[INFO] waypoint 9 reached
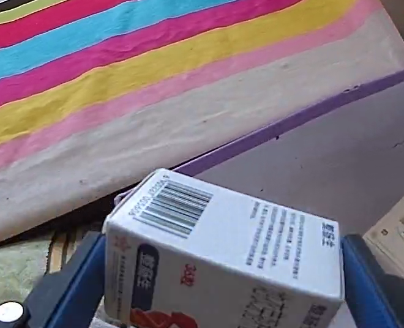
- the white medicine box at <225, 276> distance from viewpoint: 9.6 cm
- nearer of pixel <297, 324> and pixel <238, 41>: pixel <297, 324>
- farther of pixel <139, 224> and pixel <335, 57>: pixel <335, 57>
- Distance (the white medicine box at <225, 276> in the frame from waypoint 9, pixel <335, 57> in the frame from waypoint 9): 25.0 cm
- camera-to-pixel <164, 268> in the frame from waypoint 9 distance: 10.1 cm
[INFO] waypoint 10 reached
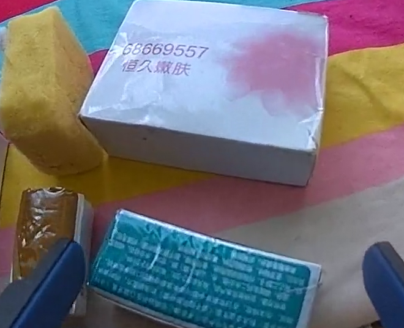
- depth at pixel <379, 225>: 13.6 cm
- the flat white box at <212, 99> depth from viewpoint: 13.0 cm
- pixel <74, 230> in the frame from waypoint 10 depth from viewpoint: 12.9 cm
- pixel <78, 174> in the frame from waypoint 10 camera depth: 16.3 cm
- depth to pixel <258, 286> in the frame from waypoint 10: 10.7 cm
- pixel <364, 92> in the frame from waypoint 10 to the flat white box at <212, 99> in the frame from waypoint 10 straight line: 8.0 cm
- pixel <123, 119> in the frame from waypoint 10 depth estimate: 13.1 cm
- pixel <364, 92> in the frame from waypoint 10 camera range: 16.2 cm
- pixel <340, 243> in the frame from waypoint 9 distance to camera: 11.0 cm
